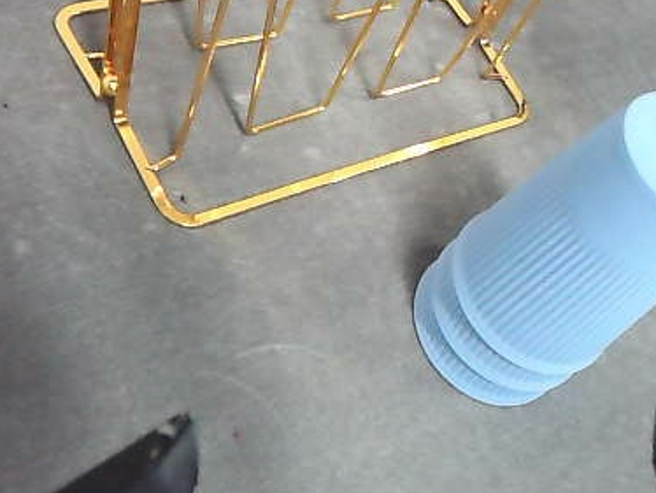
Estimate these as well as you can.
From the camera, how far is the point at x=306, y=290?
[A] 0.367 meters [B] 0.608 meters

[A] 0.367 meters

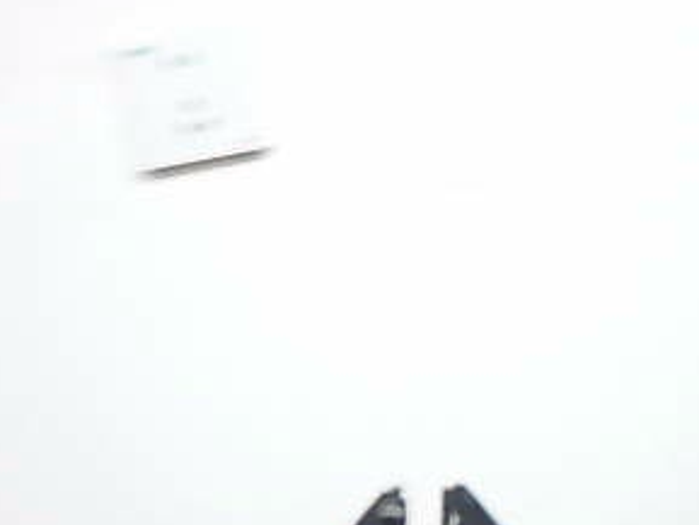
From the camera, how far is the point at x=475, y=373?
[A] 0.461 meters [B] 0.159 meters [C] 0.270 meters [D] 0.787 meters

[D] 0.787 meters

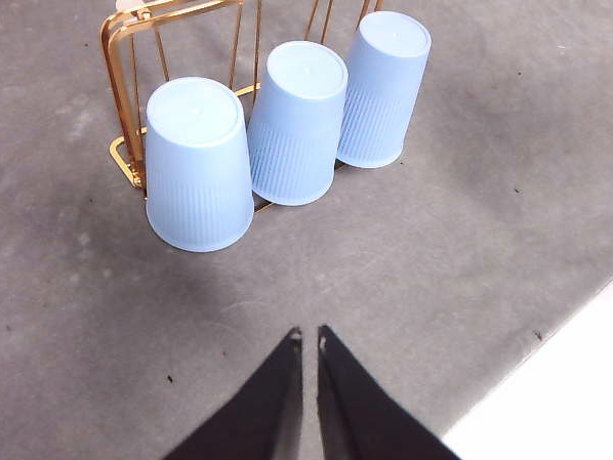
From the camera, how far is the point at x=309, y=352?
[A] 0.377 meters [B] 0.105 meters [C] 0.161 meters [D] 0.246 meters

[A] 0.377 meters

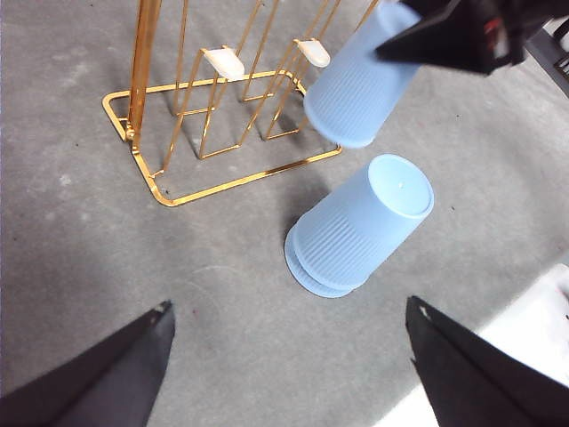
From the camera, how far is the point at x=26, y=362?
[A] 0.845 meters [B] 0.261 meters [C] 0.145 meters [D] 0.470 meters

[B] 0.261 meters

